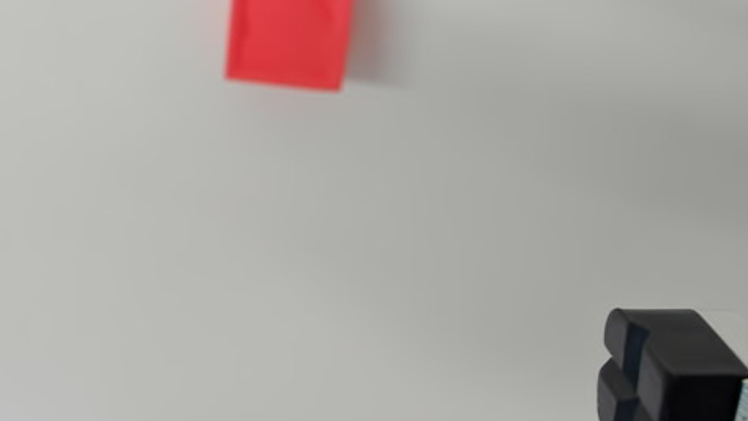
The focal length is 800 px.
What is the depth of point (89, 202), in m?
0.433
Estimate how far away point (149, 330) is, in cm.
45.4
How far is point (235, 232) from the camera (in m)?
0.438
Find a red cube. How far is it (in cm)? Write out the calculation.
Pixel: (287, 38)
Edges: (232, 15), (349, 29)
Size in pixels = √((349 − 232)² + (29 − 15)²) = 118 px
Actual size ≈ 5.3 cm
Depth = focal length × actual size ÷ size in pixels = 800 × 5.3 ÷ 118 = 35.9 cm
